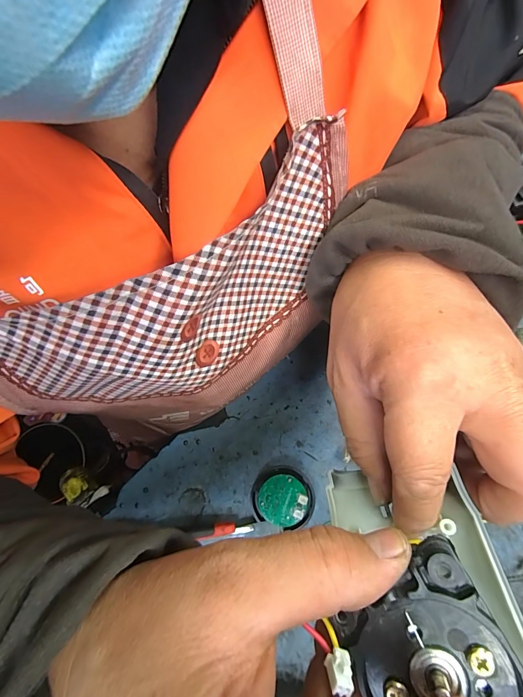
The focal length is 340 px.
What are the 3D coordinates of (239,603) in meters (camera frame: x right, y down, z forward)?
(-0.007, 0.077, 0.104)

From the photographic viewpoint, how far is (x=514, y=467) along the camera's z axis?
125 millimetres

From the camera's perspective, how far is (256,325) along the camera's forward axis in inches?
8.85

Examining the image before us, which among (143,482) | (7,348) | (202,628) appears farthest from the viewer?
(143,482)

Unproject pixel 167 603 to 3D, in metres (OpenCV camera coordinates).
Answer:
(-0.030, 0.081, 0.109)

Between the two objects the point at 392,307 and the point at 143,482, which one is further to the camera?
the point at 143,482

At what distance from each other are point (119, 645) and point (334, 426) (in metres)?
0.263

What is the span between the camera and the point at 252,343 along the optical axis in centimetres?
22.9

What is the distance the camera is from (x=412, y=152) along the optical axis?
0.731ft

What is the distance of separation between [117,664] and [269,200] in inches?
7.52

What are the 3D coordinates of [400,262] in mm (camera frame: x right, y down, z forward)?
(70, -43, 173)

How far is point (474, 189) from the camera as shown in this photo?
174mm

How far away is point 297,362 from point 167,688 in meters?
0.281

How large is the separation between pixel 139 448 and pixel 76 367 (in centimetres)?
48.8

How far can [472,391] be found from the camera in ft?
0.431

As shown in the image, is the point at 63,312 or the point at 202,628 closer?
the point at 202,628

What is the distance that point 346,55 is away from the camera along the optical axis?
170mm

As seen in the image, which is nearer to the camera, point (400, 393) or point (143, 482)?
point (400, 393)

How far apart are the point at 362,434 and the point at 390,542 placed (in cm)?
5.4

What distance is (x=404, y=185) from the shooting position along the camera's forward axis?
186 millimetres

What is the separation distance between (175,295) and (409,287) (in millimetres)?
107

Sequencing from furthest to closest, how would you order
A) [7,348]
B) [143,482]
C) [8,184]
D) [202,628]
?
[143,482], [7,348], [8,184], [202,628]

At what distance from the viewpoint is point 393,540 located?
0.119m
